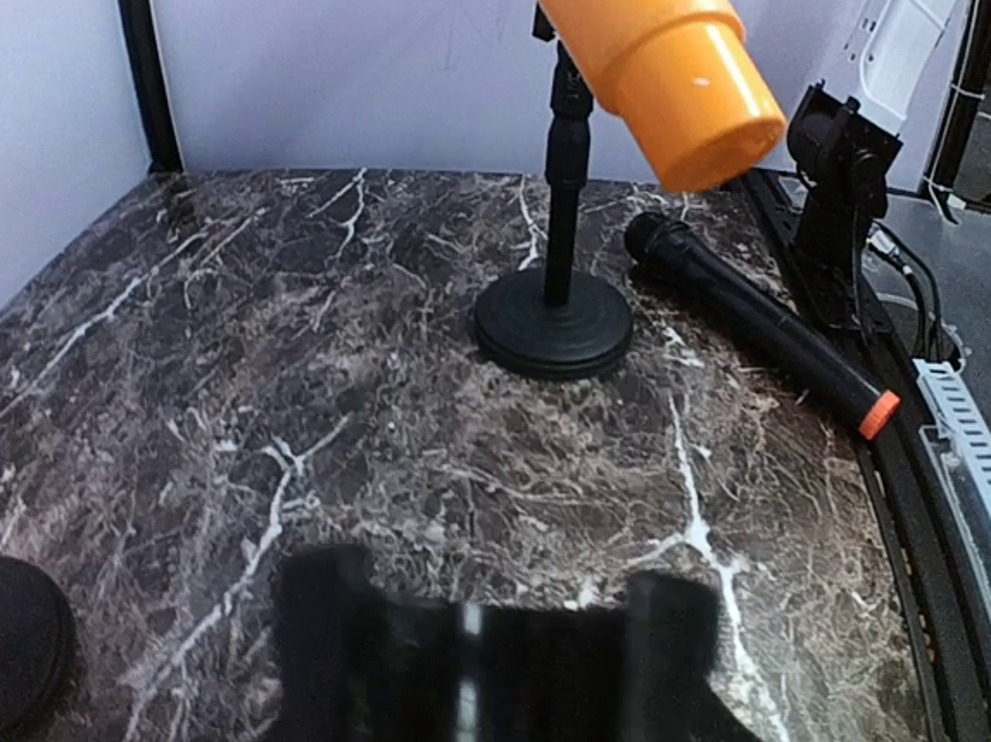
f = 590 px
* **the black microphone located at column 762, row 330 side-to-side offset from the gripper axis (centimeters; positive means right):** 17.9
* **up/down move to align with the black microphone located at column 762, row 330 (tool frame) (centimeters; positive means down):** 6.1
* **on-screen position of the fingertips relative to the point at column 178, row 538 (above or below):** below
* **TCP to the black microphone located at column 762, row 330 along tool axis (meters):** 0.274
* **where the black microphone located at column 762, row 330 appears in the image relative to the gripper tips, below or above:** above
